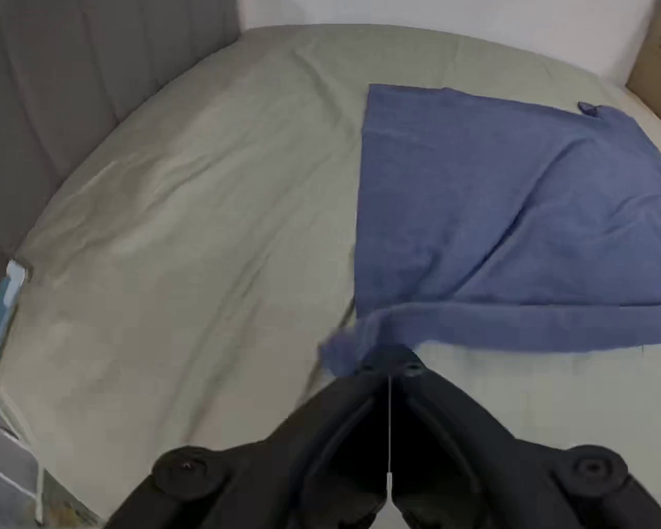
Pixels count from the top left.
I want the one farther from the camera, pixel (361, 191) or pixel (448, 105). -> pixel (448, 105)
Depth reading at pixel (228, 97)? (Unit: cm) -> 42.8
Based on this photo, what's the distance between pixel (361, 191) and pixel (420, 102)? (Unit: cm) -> 22.2
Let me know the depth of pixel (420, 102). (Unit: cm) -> 37.8
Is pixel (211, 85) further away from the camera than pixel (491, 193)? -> yes
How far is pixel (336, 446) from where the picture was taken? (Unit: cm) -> 6.8
